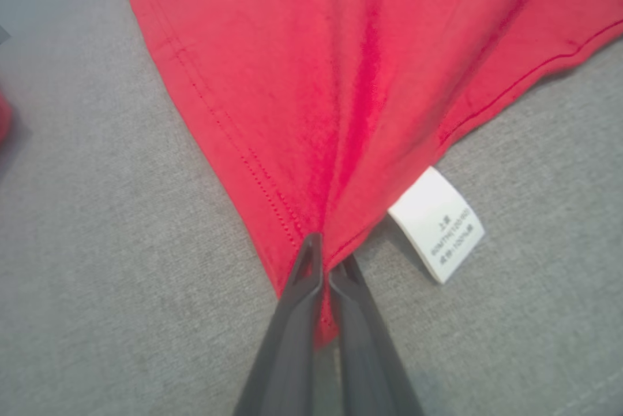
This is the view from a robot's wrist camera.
**in the frame, does the white tag sit left or right of the red garment at 329,90?**
right

**Quick check: is the white tag more than 2 centimetres wide?**
yes

**Which way must the white tag move to reach the grey cushion at 119,302, left or right?**
left

